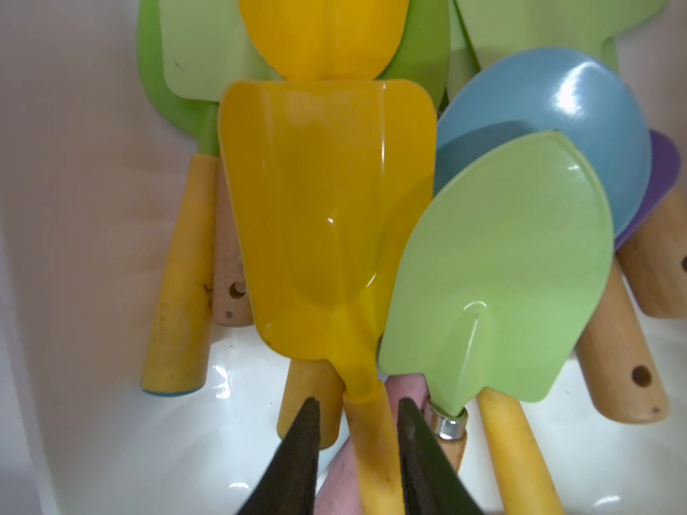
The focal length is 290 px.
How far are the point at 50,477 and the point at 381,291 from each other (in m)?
0.13

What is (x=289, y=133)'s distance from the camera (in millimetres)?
84

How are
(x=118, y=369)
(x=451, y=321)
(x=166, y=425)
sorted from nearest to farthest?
1. (x=451, y=321)
2. (x=118, y=369)
3. (x=166, y=425)

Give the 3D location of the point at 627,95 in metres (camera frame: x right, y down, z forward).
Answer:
(0.085, -0.046, 0.081)

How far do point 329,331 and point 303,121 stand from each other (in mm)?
65

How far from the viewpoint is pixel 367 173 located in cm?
9.0

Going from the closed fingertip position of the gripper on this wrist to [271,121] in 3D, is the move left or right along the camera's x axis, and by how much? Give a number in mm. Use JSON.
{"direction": "left", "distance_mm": 25}

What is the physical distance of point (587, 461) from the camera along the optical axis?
13.4 cm

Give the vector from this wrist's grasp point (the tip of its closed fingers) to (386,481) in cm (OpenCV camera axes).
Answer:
(1.1, 2.7, 0.9)

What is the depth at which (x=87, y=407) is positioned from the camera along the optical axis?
0.11 m

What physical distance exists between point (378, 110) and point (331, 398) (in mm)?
96

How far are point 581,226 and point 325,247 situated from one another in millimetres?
78

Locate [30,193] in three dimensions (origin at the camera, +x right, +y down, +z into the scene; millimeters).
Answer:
(-103, -20, 99)

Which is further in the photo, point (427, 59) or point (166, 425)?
point (166, 425)

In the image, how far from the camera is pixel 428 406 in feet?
0.39

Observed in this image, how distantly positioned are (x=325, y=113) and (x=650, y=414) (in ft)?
0.47

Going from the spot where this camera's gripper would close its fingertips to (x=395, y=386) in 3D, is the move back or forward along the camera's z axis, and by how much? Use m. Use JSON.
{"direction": "forward", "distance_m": 0.022}

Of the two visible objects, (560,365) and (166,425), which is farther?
(166,425)

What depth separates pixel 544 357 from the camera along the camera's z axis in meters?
0.10

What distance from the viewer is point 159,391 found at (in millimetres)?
120

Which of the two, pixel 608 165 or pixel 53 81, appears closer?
pixel 608 165

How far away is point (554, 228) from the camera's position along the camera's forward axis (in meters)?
0.09

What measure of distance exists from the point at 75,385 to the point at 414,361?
12.5cm

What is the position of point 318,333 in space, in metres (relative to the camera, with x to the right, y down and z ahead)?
(-0.009, 0.025, 0.103)

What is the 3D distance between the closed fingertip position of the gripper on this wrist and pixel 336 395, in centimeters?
1.7

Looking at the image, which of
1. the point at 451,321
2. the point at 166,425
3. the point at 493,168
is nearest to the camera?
the point at 493,168

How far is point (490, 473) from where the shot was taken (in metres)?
0.14
